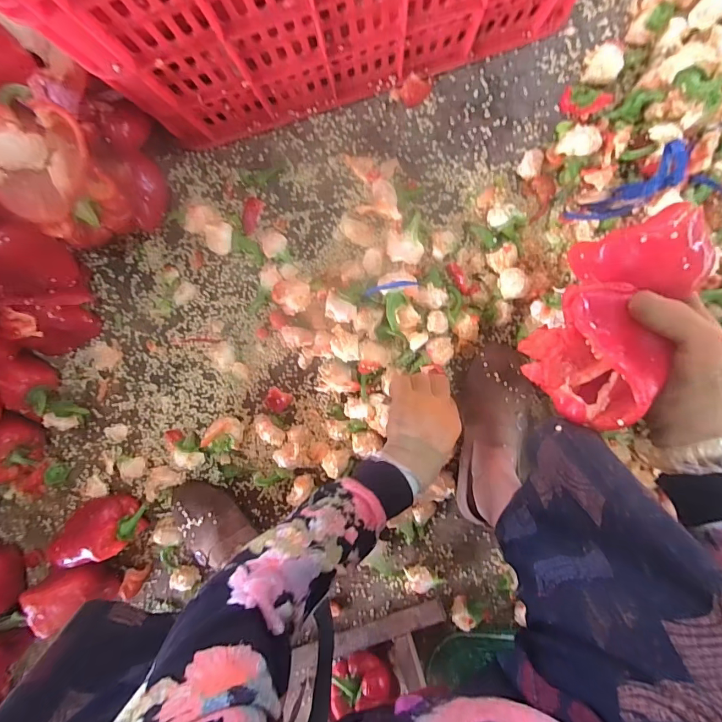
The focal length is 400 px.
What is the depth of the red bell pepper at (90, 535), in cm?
57.8
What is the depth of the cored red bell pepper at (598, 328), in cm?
33.3
